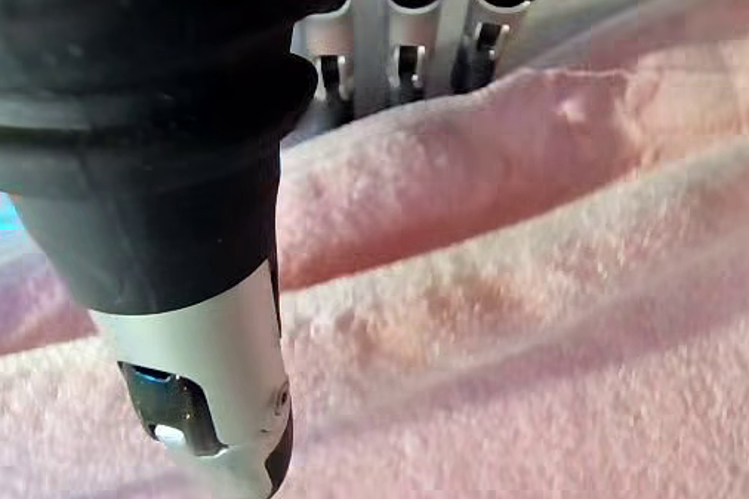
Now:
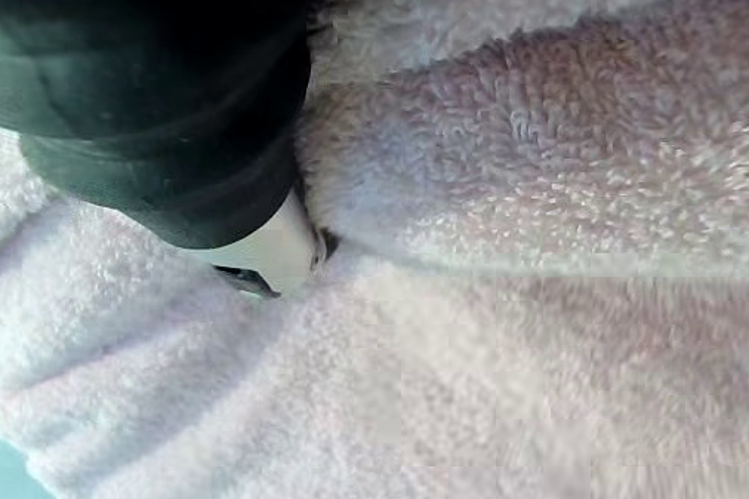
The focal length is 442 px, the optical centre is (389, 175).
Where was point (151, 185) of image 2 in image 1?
moved
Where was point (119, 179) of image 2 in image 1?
moved
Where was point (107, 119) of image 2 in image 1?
on the gripper
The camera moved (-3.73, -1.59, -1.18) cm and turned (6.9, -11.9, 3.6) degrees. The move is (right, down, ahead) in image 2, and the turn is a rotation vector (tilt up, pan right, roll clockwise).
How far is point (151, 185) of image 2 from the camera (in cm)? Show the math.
Match in image 1: it moved, so can't triangulate
Depth by eye: about 6.6 cm
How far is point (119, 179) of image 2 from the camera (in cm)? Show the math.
Match in image 1: it moved, so can't triangulate
Depth by eye: about 6.6 cm
